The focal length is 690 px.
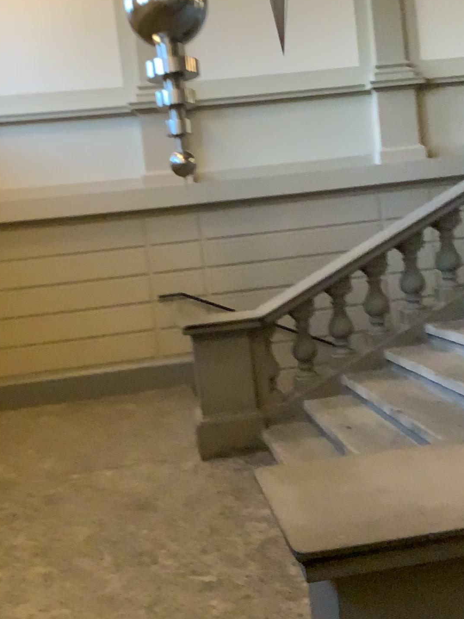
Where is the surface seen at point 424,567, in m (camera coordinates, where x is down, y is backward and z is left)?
(0.55, -1.52, -0.41)

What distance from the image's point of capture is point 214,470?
4.67 meters

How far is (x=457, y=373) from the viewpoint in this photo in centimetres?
432

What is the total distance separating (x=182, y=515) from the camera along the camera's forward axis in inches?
157

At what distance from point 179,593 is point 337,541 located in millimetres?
1967

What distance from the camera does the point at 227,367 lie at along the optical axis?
4.98 meters

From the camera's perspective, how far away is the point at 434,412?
13.0 ft

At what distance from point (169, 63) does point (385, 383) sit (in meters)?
2.67

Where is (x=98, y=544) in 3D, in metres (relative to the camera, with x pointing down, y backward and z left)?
(1.25, -3.73, 0.71)

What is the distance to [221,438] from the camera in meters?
4.89

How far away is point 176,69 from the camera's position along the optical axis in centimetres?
464

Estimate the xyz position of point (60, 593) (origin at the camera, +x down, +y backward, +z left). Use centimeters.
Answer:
(131, -326, 80)

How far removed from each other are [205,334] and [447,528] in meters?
3.56

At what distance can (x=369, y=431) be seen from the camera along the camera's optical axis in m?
4.20

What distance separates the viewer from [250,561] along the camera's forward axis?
3.37m
